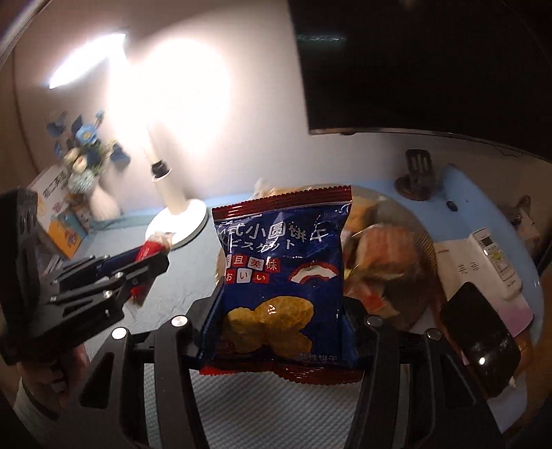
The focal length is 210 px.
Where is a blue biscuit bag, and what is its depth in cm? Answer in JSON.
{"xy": [282, 293], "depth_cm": 9.2}
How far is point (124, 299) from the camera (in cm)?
10.6
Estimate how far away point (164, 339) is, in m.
0.061
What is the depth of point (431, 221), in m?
0.335
